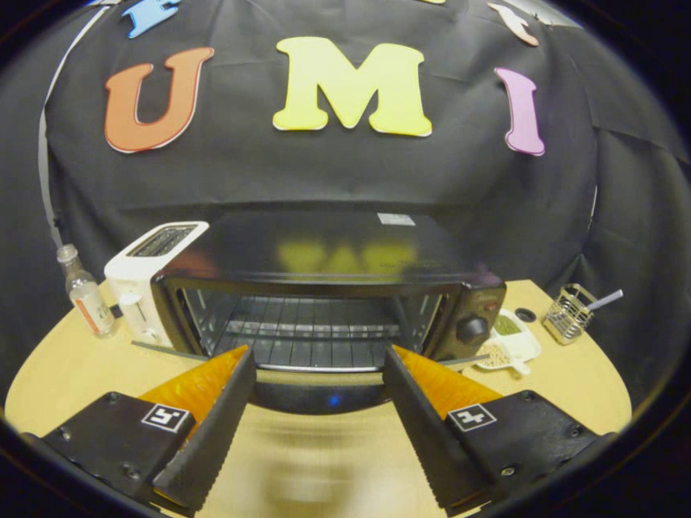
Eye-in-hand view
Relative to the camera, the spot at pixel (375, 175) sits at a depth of 21.1 inches.
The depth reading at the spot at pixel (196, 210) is 19.8 inches.
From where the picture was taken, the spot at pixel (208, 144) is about 17.9 inches away.
